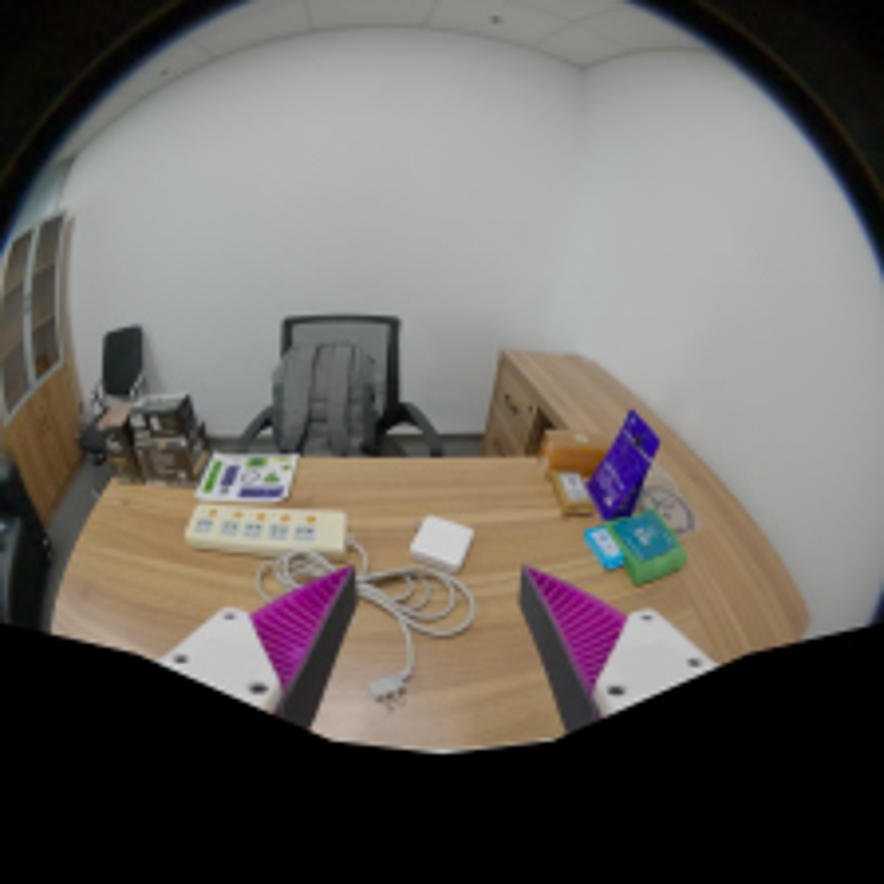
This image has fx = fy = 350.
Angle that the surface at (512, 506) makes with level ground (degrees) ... 0°
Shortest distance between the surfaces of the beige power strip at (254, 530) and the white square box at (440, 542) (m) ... 0.094 m
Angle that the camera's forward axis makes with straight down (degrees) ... 57°
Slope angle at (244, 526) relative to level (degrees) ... 2°
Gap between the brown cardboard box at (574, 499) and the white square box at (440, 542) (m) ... 0.190 m
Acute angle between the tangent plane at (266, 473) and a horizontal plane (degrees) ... 1°
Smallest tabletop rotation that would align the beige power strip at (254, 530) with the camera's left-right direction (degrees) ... 9°
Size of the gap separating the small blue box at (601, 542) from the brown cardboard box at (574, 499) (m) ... 0.048 m
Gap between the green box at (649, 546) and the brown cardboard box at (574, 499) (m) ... 0.056 m
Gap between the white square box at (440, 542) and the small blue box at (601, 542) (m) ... 0.202 m
